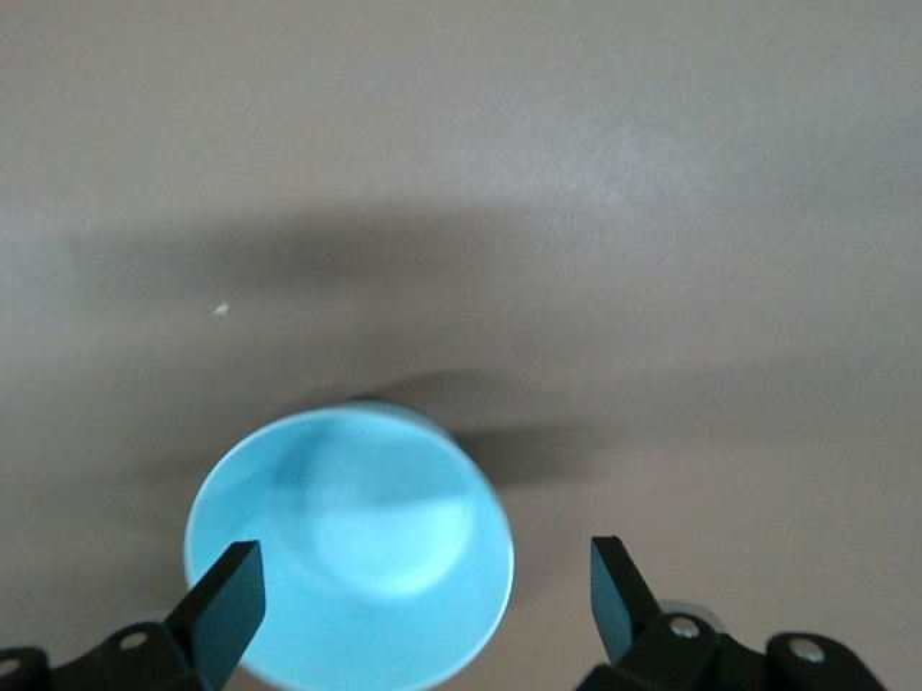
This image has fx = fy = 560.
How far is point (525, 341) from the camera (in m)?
0.235
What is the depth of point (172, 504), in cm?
25.3
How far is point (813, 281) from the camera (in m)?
0.228
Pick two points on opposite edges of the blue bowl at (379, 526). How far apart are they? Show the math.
Actual span ≈ 12.4 cm
Edge pixels: (186, 546), (512, 546)
Apparent span = 512 - 186 = 326 px
